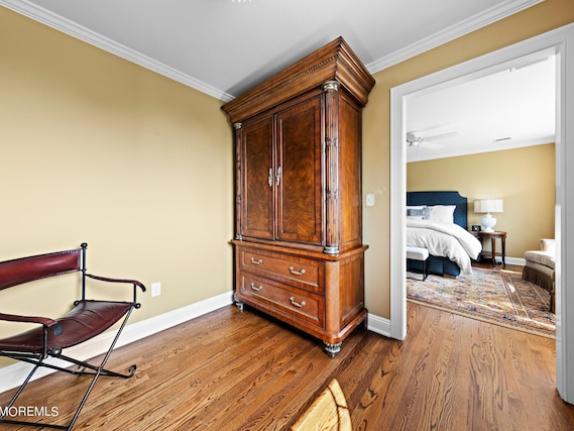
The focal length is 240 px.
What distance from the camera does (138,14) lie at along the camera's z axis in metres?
1.60

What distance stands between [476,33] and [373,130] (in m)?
0.86

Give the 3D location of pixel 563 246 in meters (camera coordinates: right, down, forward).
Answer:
(1.54, 0.18, 1.39)

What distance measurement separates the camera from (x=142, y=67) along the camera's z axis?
6.68 ft

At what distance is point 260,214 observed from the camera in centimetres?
237

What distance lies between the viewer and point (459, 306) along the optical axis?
2.69 meters

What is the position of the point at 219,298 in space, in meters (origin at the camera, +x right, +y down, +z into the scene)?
(-0.75, 0.91, 2.61)

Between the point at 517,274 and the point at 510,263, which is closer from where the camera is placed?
the point at 517,274

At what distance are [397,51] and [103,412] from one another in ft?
10.2

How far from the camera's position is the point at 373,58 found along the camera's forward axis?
80.5 inches

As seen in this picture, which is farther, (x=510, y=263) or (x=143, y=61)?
(x=510, y=263)

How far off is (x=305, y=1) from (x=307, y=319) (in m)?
2.24

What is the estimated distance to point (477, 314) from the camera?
8.17 ft

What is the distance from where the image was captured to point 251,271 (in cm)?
244

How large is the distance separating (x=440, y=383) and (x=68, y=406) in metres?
2.20

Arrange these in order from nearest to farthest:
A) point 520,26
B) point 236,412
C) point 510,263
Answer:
1. point 236,412
2. point 520,26
3. point 510,263

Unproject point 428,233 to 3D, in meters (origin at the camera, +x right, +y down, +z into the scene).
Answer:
(2.22, 0.29, 3.85)

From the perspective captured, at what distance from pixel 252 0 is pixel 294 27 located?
35 cm

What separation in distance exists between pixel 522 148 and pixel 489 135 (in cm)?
109

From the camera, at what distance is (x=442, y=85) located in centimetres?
182

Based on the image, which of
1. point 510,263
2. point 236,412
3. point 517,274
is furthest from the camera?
point 510,263

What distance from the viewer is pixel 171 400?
137 centimetres

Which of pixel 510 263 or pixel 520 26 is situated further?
pixel 510 263
